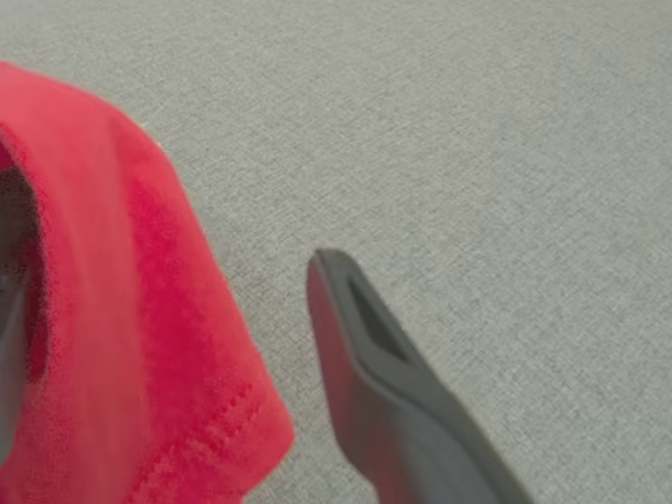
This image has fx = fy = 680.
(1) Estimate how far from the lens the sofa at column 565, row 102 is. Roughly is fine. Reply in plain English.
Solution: It's about 15 in away.
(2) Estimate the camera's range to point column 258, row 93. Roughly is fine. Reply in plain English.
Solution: The camera is 13 in from point column 258, row 93.
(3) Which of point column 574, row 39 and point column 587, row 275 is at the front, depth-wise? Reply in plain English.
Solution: Going with point column 587, row 275.
